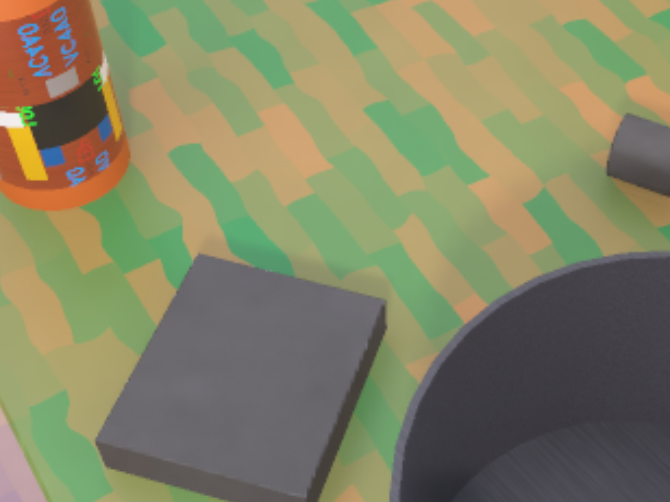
Input: From this vantage point, how far off is the spot at pixel (x=203, y=307)?
Output: 51.6 cm.
Input: Need depth of the plug seen at (x=658, y=157) from the camera.
Output: 55.5 cm.
Input: How far does the spot at pixel (x=53, y=357) sit from the plug seen at (x=658, y=157)?
Output: 30.2 cm.
Input: Tell me which of the bottle seen at (x=7, y=7) and the spot at pixel (x=542, y=281) is more distant from the lens.
Output: The bottle seen at (x=7, y=7).
Input: How far is the spot at pixel (x=499, y=381) located from the bottle seen at (x=7, y=7)?
Output: 25.4 cm.
Input: does the camera sit more than 23 cm from the spot at pixel (x=499, y=381)
Reply YES or NO.
Output: YES.
Input: distance the spot at pixel (x=209, y=159) and the spot at pixel (x=542, y=281)
Output: 25.4 cm.
